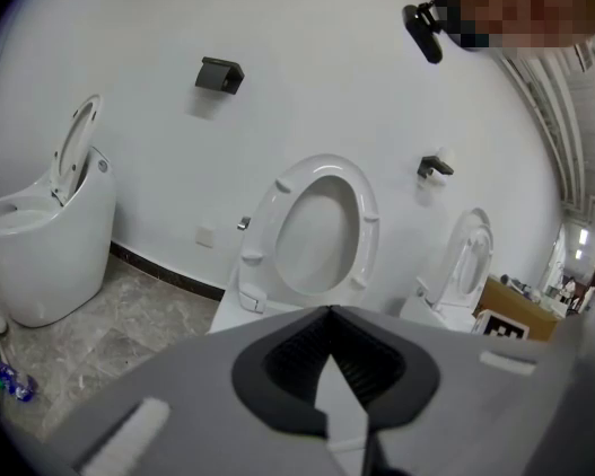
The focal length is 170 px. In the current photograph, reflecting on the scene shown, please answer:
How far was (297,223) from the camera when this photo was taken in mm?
463

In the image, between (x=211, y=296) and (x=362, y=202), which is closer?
(x=362, y=202)

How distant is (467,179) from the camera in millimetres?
713

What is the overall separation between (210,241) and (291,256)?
0.509 m

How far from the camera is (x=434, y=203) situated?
75.9 cm

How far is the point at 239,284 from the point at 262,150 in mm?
545

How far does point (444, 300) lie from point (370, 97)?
1.012 metres

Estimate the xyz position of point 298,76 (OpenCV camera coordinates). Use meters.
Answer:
(-0.020, -0.700, 0.561)

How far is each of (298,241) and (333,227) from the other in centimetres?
10.8

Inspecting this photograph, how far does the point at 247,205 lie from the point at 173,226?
0.403m

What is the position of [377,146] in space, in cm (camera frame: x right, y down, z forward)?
(36.4, -42.9, 66.6)

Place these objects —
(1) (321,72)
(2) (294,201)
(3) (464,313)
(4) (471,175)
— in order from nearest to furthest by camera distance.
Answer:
(2) (294,201) → (1) (321,72) → (3) (464,313) → (4) (471,175)

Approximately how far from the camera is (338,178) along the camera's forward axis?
419 millimetres

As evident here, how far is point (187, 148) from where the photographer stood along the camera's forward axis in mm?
654

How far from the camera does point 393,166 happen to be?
697 mm

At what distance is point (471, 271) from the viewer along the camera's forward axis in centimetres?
65.1

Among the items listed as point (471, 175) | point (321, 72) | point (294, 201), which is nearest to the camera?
point (294, 201)

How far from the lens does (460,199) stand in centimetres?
75.1

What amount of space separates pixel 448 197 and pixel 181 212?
144.2 centimetres

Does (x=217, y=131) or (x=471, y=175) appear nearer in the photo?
(x=217, y=131)

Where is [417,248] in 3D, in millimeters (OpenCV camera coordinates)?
(687, 72, 839)

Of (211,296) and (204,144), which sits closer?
(204,144)

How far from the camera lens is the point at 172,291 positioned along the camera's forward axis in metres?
0.820
